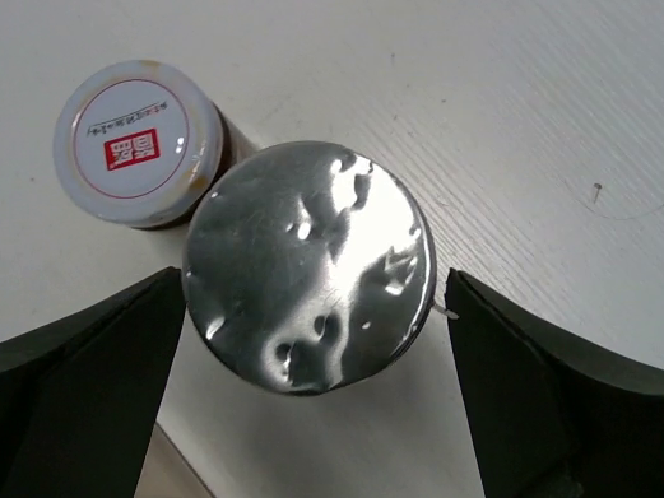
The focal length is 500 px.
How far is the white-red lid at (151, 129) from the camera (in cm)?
18.2
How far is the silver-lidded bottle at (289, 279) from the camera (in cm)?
11.2
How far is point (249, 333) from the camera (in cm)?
10.9
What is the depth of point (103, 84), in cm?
18.3
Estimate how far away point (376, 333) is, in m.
0.106
